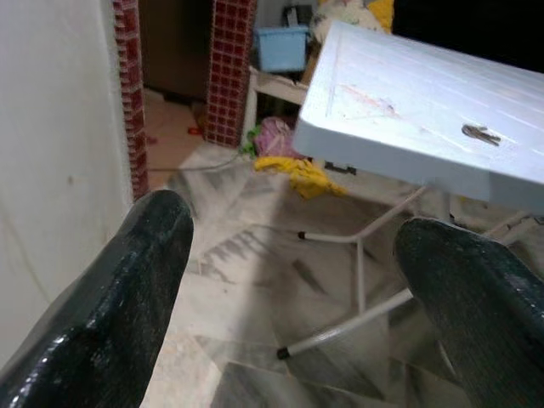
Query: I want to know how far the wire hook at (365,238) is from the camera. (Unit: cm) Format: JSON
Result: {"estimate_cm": null}
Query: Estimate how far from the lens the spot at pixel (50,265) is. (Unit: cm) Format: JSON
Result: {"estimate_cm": 63.4}
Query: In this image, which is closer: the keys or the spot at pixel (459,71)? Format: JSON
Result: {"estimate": "keys"}
